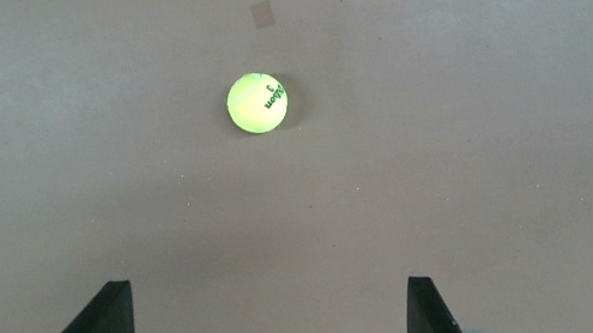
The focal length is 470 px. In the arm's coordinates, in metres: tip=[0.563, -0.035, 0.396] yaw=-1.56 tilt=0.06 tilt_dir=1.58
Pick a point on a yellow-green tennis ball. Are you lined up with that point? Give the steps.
Yellow-green tennis ball: at (256, 102)
Spot straight below the gripper: (312, 136)
Gap right in the image ≈ -0.058 m
Gap up in the image ≈ 0.046 m
Image right, in the arm's axes = (cos(yaw), sin(yaw)) = (cos(-1.56), sin(-1.56)) = (0.011, -1.000)
Image up, in the arm's axes = (-sin(yaw), cos(yaw)) = (1.000, 0.011)
Move = gap right * image right + gap up * image up = -0.058 * (0.011, -1.000) + 0.046 * (1.000, 0.011) = (0.045, 0.059) m
Target = tip + move = (0.563, -0.035) + (0.045, 0.059) = (0.608, 0.024) m
Length of the move = sqrt(0.045^2 + 0.059^2) = 0.074 m
Lined up (within 0.02 m)? 0.074 >= 0.02, so no
